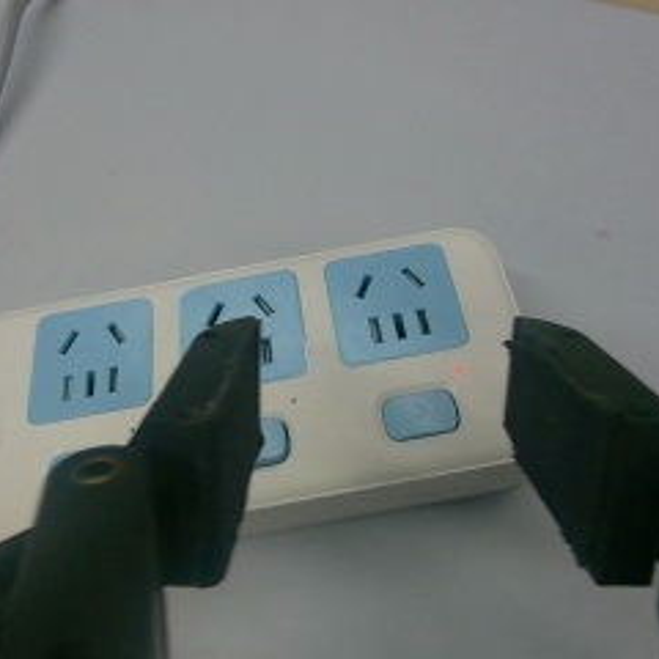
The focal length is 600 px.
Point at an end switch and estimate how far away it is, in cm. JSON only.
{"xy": [415, 413], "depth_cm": 14.5}
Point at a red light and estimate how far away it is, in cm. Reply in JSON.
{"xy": [462, 372], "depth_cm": 14.9}
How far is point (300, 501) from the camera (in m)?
0.140
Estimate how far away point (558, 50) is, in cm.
25.0
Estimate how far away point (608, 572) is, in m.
0.076
